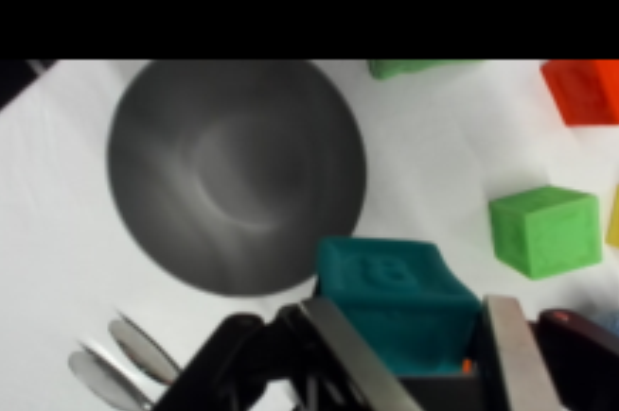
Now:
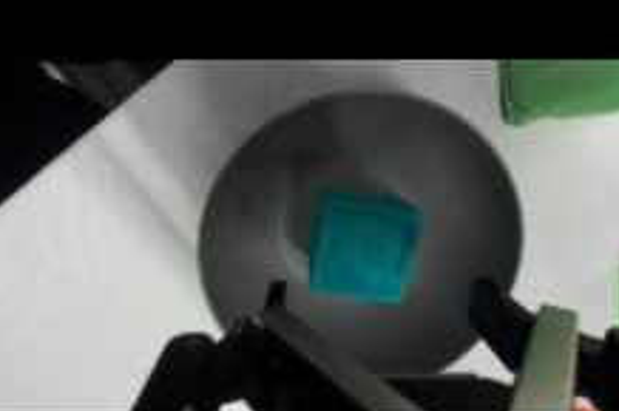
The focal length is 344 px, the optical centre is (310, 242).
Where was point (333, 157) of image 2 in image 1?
[233, 105]
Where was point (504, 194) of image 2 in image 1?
[349, 122]
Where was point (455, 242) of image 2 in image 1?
[333, 174]
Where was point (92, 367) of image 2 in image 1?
[37, 293]
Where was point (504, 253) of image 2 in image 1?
[357, 174]
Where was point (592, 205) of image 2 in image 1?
[454, 150]
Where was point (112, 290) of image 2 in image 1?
[53, 222]
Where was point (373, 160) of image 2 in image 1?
[266, 108]
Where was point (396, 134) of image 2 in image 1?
[276, 82]
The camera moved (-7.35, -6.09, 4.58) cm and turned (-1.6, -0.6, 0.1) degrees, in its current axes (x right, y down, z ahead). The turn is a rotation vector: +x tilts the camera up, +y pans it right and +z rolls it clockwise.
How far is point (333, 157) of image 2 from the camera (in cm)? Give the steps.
Same point in image 1: (233, 105)
Lens distortion: small
Corrected for the turn = (233, 105) rotated by (1.6, 0.6, -0.1) degrees = (236, 94)
Shift in x = 236 - 333 = -97 px
Pixels from centre = 236 - 310 = -74 px
Depth = (focal length · move right - pixels from centre · move ahead) / shift = (344 · (-7.35) - (-74) · 4.58) / (-97) = (-2528.4 - (-338.92)) / (-97) = -2189.48 / (-97) = 22.6 cm
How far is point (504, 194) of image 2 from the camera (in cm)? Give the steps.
Same point in image 1: (349, 122)
Lens distortion: small
Corrected for the turn = (349, 122) rotated by (1.6, 0.6, -0.1) degrees = (353, 111)
Shift in x = 353 - 504 = -151 px
Pixels from centre = 353 - 310 = 43 px
Depth = (focal length · move right - pixels from centre · move ahead) / shift = (344 · (-7.35) - 43 · 4.58) / (-151) = (-2528.4 - 196.94) / (-151) = -2725.34 / (-151) = 18.0 cm
